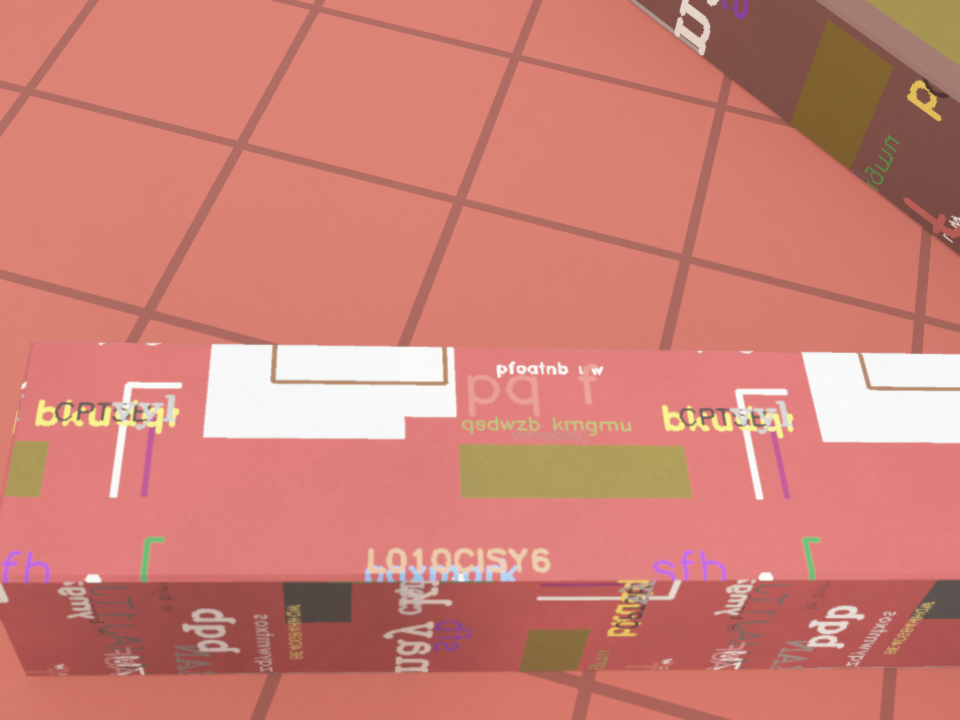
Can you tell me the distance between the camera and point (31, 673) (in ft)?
0.738

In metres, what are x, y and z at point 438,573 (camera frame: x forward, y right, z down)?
(0.205, -0.006, 0.033)

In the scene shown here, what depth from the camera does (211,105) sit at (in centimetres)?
31.4

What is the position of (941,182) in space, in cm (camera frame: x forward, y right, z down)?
(29.7, 10.3, -4.0)

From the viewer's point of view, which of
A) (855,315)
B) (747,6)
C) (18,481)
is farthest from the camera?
(747,6)

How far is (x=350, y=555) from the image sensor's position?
20.6 centimetres

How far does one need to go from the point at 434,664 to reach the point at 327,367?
54 mm

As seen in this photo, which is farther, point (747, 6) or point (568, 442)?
point (747, 6)

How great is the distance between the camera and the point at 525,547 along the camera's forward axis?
20.9 cm

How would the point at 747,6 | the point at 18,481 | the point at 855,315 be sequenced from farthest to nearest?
1. the point at 747,6
2. the point at 855,315
3. the point at 18,481

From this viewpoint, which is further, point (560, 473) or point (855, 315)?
point (855, 315)

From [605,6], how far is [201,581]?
207 mm

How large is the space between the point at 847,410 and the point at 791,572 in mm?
35

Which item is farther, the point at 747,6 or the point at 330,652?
the point at 747,6

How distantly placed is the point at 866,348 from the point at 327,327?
11.5 cm

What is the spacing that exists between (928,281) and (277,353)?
0.504 ft

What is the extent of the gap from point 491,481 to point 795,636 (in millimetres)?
60

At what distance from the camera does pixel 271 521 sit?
0.682ft

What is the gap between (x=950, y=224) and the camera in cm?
30.1

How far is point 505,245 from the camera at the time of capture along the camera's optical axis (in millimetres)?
295

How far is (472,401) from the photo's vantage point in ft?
0.738

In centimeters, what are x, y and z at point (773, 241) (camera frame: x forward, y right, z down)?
(30.2, 6.7, -2.7)

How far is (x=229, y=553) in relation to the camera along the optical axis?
0.204 metres
